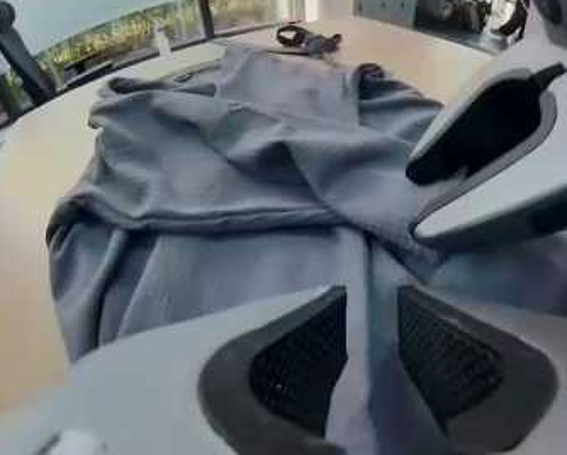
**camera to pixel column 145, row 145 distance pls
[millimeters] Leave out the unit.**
235

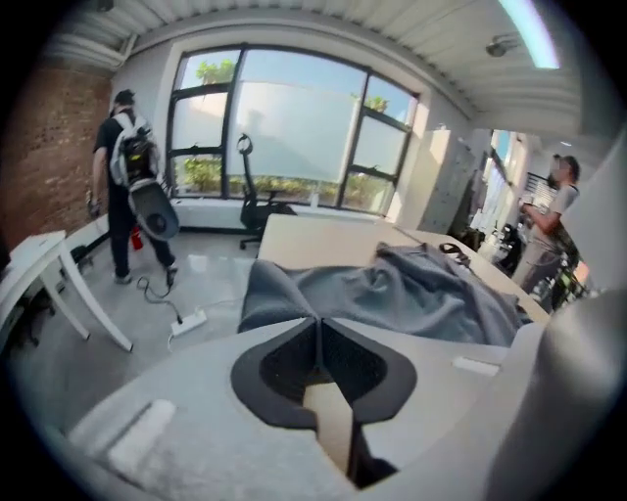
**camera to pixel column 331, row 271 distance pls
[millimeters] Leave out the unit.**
257

